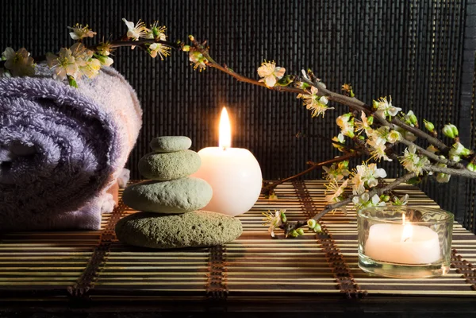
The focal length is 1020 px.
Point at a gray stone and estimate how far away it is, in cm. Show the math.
Position in the image: (178, 230)
Edge pixels: (116, 230), (241, 228)
Apparent span = sqrt((241 - 116)^2 + (230 - 228)^2) = 125 px
Actual span ≈ 7.8 cm
Depth = focal length * actual span / apparent span = 1020 * 7.8 / 125 = 63.6 cm
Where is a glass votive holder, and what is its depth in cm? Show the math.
Position in the image: (404, 241)
Edge pixels: (358, 239), (451, 243)
Apparent span = sqrt((451 - 358)^2 + (243 - 239)^2) = 93 px
Actual span ≈ 5.3 cm
Depth = focal length * actual span / apparent span = 1020 * 5.3 / 93 = 58.1 cm
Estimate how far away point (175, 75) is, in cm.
87.3
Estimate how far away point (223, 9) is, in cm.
86.2
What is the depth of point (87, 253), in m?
0.628
